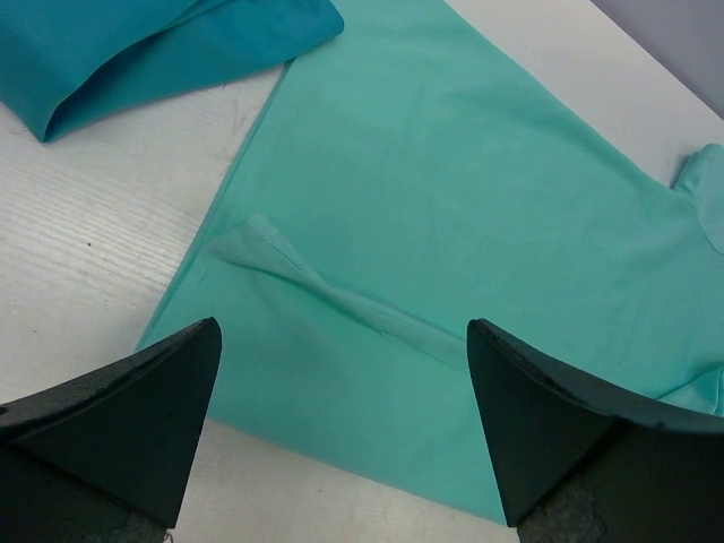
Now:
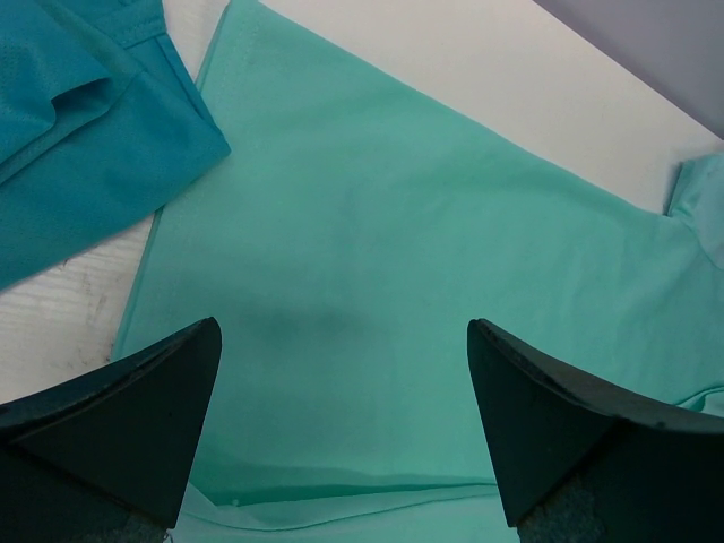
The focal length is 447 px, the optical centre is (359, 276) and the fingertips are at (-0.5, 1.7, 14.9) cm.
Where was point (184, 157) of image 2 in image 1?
[314, 23]
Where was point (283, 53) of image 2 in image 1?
out of view
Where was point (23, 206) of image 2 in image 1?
[212, 29]
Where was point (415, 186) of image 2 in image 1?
[467, 101]
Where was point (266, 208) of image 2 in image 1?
[358, 84]
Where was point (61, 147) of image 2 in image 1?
[241, 1]
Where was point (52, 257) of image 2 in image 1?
[219, 77]
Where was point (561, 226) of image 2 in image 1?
[578, 170]
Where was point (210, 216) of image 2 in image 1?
[320, 78]
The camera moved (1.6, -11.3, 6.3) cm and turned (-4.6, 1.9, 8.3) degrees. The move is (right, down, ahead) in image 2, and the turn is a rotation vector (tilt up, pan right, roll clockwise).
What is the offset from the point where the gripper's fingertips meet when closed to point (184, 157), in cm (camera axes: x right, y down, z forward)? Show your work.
In image 1: (314, 23)
Lens distortion: small
Without the rotation = (314, 23) rotated by (4.6, -1.9, -8.3) degrees = (256, -17)
Parallax in y = -17 − 157 = -174 px
Pixels from centre = -17 − 276 = -293 px
Depth = (focal length × move down − pixels from centre × move ahead) / parallax = (447 × (-11.3) − (-293) × 6.3) / (-174) = (-5051.1 − (-1845.9)) / (-174) = -3205.2 / (-174) = 18.4 cm
Right of the camera = (x − centre x) × depth / focal length = (184 − 359) × 18.4 / 447 = -7.2 cm
Down from the camera = (y − centre y) × depth / focal length = (157 − 276) × 18.4 / 447 = -4.9 cm
From the fingertips = (right, down, depth) − fingertips = (-7.2, -4.9, 18.4) − (-0.5, 1.7, 14.9) = (-6.7, -6.6, 3.5) cm
Between the fingers? no
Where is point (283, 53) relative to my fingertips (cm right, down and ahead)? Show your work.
In image 1: out of view, so can't triangulate
Estimated depth ≈ 22.6 cm
Right of the camera = (x − centre x) × depth / focal length = (283 − 359) × 22.6 / 447 = -3.8 cm
Down from the camera = (y − centre y) × depth / focal length = (53 − 276) × 22.6 / 447 = -11.3 cm
From the fingertips = (right, down, depth) − fingertips = (-3.8, -11.3, 22.6) − (-0.5, 1.7, 14.9) = (-3.3, -13.0, 7.7) cm
Between the fingers? no
